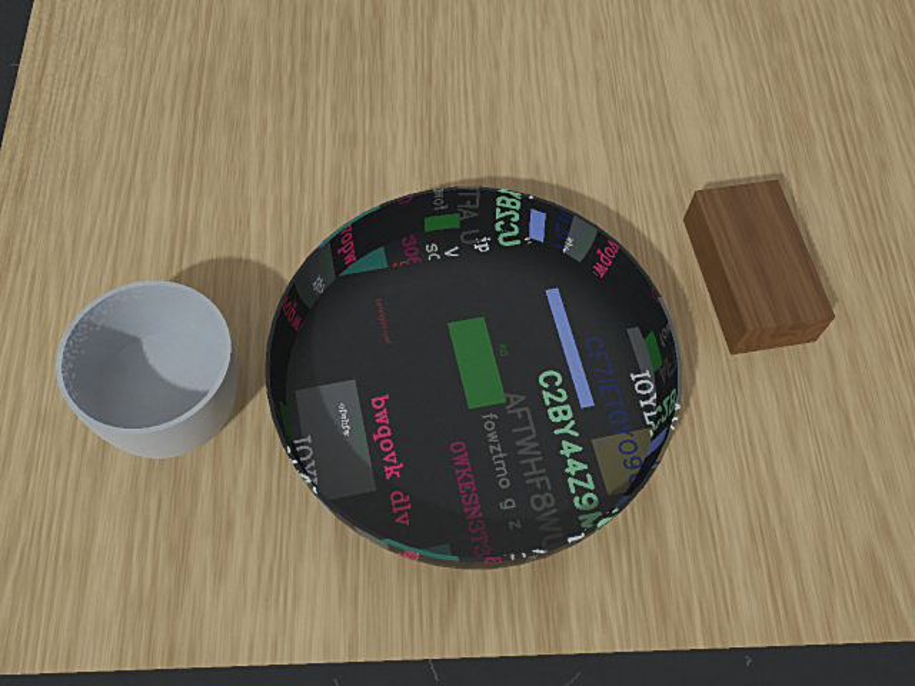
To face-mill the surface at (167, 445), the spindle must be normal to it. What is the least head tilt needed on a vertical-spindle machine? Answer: 84 deg.
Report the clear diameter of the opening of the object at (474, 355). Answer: 10.9 cm.
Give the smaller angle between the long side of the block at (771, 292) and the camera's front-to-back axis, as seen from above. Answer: 14 deg.
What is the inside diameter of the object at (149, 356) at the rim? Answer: 4.1 cm.
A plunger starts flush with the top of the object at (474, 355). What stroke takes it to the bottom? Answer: 1.6 cm.
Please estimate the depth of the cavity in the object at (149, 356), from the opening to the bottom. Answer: 2.2 cm.
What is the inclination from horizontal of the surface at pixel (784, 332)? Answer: 89 deg.
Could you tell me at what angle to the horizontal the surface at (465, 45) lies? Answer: 0 deg.
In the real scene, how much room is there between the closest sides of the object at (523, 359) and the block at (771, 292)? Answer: 2.1 cm.
